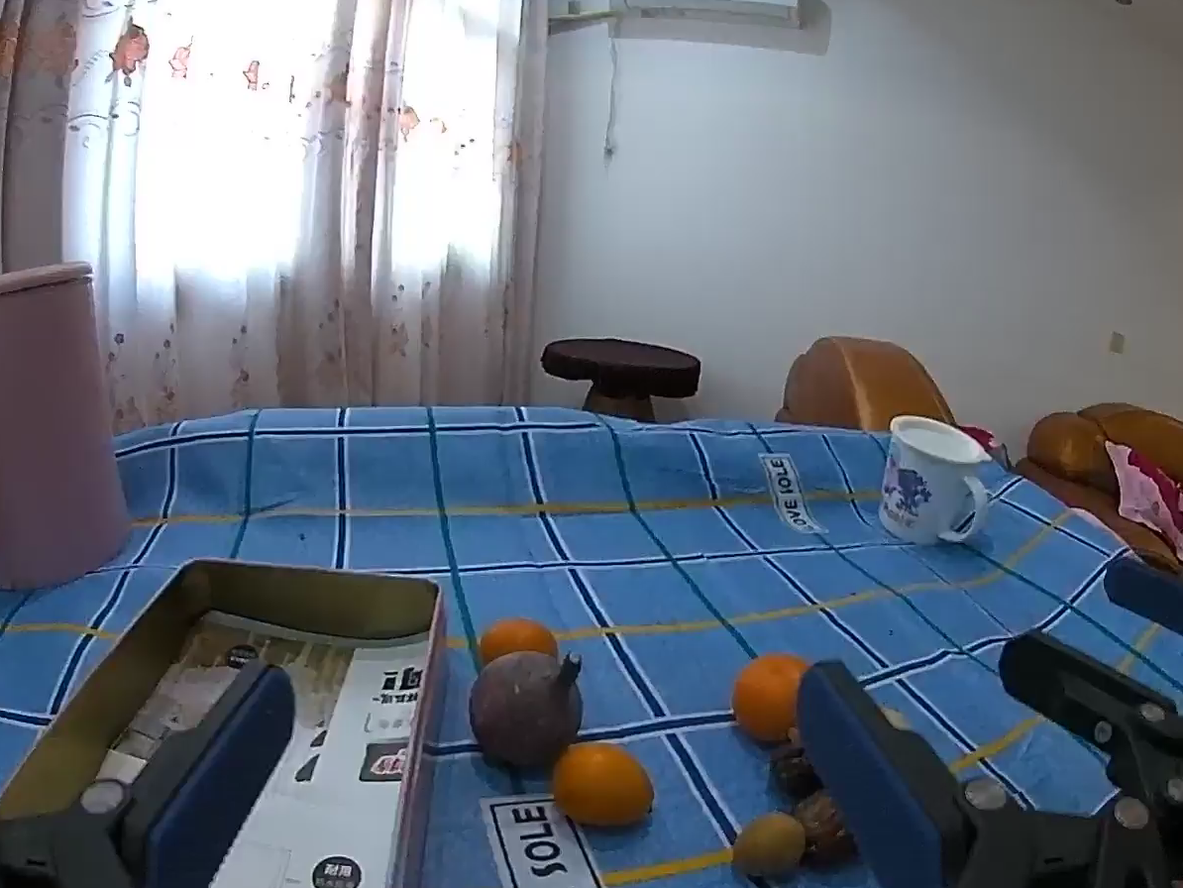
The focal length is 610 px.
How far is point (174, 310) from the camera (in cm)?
102.3
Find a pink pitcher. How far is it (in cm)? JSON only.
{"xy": [45, 498], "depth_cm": 30.9}
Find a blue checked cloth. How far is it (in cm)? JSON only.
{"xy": [650, 542], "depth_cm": 45.3}
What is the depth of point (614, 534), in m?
0.46
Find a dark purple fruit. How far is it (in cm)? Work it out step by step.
Position in the image: (523, 694)
Opposite edges: (470, 710), (582, 710)
Span in the image = 582 − 470 = 112 px
Real span ≈ 4.7 cm
Distance = focal length × real span / span in the image = 610 × 4.7 / 112 = 25.6 cm
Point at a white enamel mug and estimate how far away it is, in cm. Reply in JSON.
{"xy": [931, 498], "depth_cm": 46.3}
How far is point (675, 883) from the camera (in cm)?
19.2
